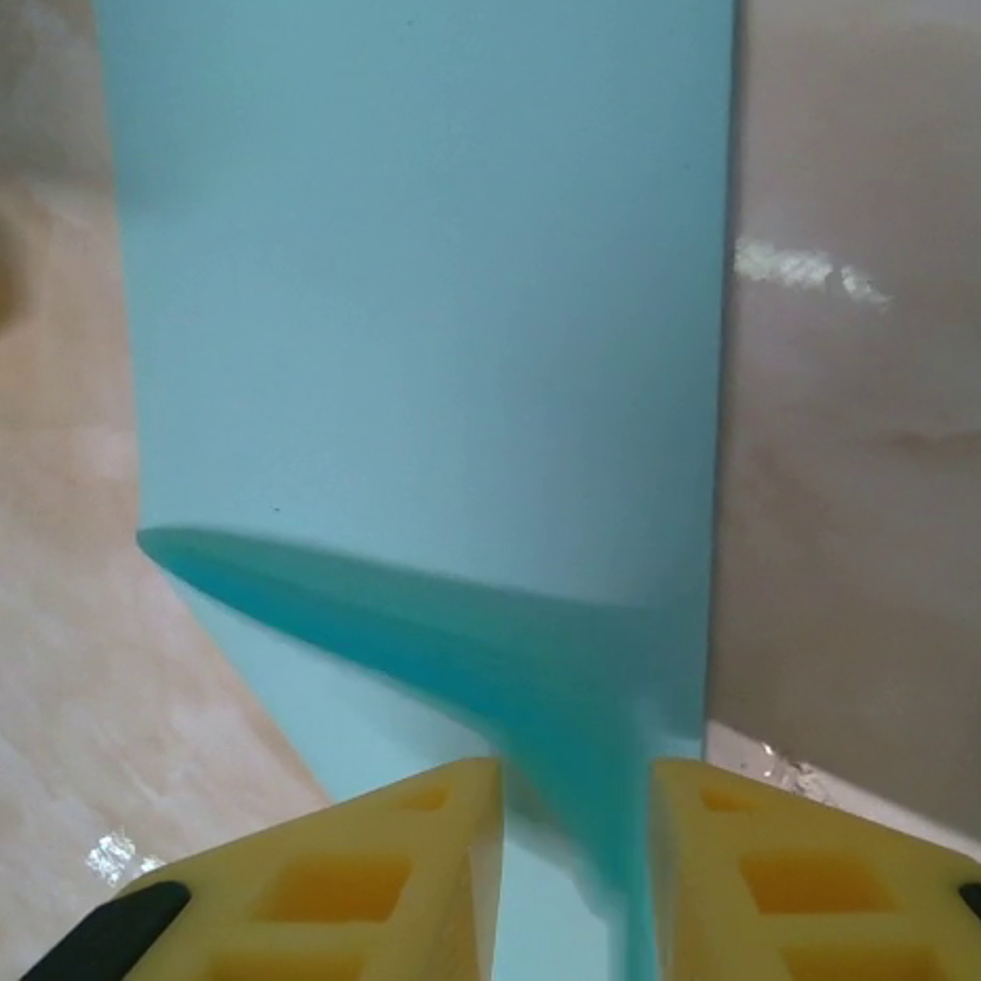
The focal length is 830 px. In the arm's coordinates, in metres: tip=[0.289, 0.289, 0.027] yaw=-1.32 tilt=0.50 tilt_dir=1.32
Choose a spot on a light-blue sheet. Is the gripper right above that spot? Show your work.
Light-blue sheet: at (425, 195)
Going straight down, the gripper lands at: (635, 726)
Offset right in the picture ≈ -0.029 m
Offset up in the picture ≈ 0.067 m
Picture right, in the arm's axes = (cos(yaw), sin(yaw)) = (cos(-1.32), sin(-1.32)) = (0.248, -0.969)
Picture up, in the arm's axes = (-sin(yaw), cos(yaw)) = (0.969, 0.248)
Move = offset right × picture right + offset up × picture up = -0.029 × (0.248, -0.969) + 0.067 × (0.969, 0.248) = (0.058, 0.045) m
Goal = tip + move = (0.289, 0.289) + (0.058, 0.045) = (0.347, 0.334) m
Length of the move = √(0.058² + 0.045²) = 0.073 m
Lined up (within 0.02 m)? 0.073 ≥ 0.02, so no
